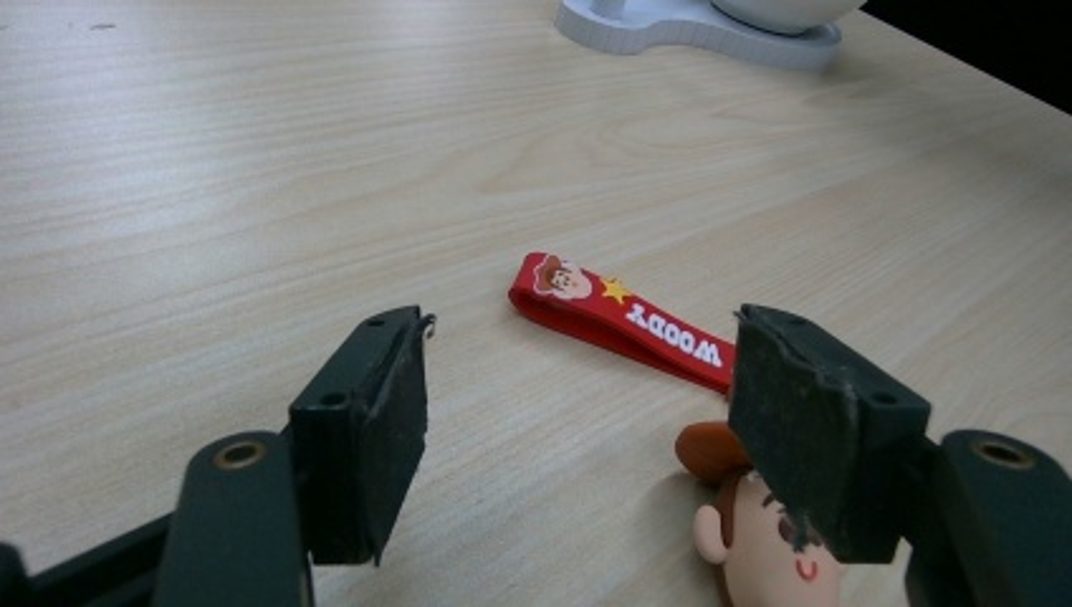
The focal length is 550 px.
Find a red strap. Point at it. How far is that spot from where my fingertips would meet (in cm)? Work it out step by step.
Where the fingertips would meet: pixel (582, 340), depth ≈ 11.4 cm
Red strap: pixel (582, 304), depth ≈ 15.4 cm
Forward = object depth − fingertip depth = 15.4 − 11.4 = 4.0 cm
Right of the fingertips ≈ 0.3 cm
Down from the fingertips ≈ -0.7 cm
Distance = √(forward² + right² + down²) = √(4.0² + 0.3² + (-0.7)²) = 4.1 cm
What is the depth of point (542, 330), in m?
0.163
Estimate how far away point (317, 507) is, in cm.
6.7
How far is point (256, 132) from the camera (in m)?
0.197
